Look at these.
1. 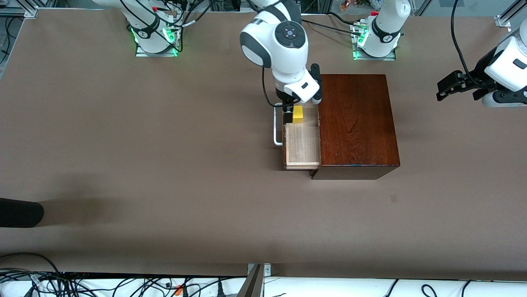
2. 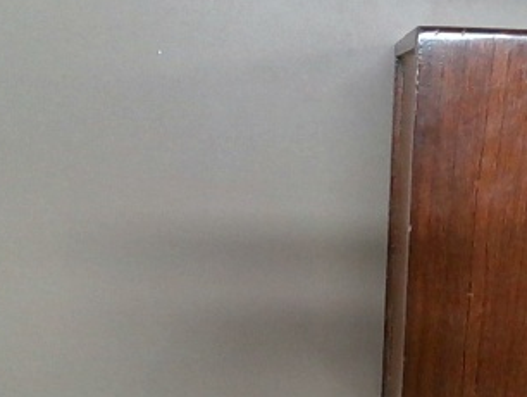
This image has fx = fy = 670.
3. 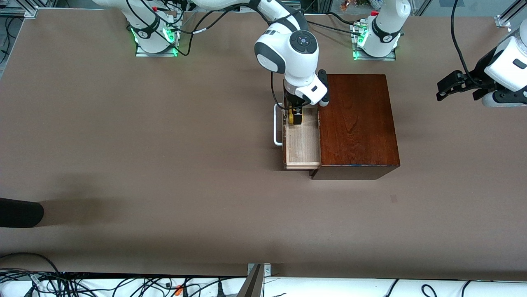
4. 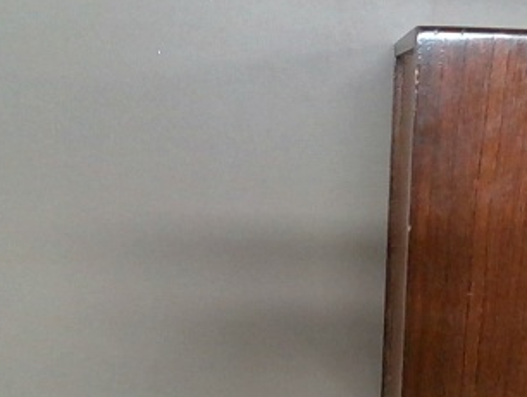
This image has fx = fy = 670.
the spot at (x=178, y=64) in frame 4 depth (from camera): 58.7 cm
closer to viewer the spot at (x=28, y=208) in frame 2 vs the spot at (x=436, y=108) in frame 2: the spot at (x=436, y=108) in frame 2
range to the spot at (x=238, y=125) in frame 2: 59.0 cm
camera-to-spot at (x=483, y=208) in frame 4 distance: 36.8 cm
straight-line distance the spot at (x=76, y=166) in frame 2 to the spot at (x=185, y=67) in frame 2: 13.2 cm
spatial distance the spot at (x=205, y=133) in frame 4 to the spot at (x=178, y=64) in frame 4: 6.4 cm
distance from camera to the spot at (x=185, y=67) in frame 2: 58.7 cm
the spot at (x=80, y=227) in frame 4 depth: 62.4 cm
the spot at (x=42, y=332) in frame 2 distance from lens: 64.7 cm
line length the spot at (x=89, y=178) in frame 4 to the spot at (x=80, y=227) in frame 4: 4.5 cm
